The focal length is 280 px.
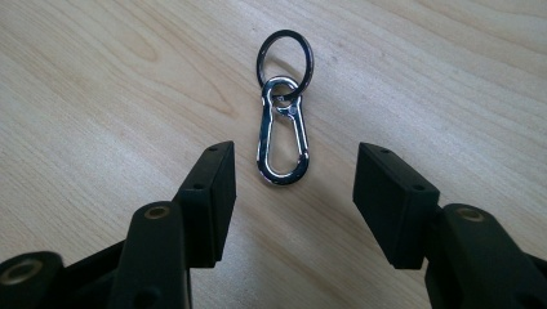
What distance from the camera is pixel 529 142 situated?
12.0cm

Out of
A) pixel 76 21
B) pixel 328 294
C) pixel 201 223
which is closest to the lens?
pixel 201 223

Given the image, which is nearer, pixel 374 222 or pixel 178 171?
pixel 374 222

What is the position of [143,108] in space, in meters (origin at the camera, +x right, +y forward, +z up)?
(-0.063, 0.136, 0.023)

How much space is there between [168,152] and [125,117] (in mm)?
28

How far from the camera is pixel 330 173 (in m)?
0.126

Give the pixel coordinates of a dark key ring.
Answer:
[285, 61]

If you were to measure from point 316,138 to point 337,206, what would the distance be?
0.032m

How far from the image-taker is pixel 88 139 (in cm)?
13.7

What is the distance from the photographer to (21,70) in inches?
5.64

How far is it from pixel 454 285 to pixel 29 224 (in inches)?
6.89

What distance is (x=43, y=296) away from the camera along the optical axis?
0.163 ft

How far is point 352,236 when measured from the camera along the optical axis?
0.123m

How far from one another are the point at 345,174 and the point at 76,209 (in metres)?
0.128

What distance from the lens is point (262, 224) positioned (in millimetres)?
126

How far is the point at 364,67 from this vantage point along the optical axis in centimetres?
12.9

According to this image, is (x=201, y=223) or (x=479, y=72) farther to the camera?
(x=479, y=72)

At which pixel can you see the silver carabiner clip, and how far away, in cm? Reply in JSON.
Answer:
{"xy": [281, 131], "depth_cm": 13.0}

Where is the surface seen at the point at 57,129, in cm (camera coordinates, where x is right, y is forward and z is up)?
(-10.7, 13.8, 1.3)
